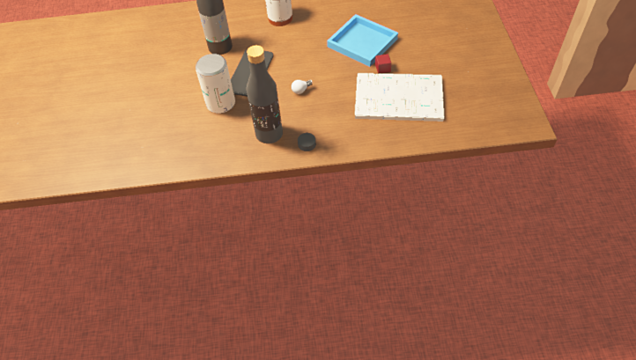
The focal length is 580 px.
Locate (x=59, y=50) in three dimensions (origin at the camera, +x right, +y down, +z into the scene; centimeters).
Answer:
(-65.3, -32.7, 143.0)

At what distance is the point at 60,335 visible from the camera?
1.801 metres

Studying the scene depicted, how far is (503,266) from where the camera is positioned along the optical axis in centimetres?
188.7

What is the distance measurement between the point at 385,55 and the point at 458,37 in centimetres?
20.2

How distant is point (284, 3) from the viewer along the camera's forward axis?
54.90 inches

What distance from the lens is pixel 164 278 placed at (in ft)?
6.253

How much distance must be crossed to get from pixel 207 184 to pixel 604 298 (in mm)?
1324

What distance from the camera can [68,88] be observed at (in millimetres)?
1348

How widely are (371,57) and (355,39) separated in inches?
3.64

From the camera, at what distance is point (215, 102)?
1.246m

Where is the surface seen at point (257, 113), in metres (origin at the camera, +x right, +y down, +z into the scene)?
(-0.121, -0.134, 1.147)

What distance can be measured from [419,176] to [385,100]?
0.888 meters

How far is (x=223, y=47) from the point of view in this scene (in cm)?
137.7

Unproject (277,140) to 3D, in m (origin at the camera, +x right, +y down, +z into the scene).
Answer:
(-0.086, -0.085, 1.225)

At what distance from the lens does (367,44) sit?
1.386 m

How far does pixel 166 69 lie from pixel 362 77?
46.9cm

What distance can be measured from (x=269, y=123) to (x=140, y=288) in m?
0.989

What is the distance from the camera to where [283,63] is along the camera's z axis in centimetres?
136.4

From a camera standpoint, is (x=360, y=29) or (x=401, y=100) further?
(x=360, y=29)
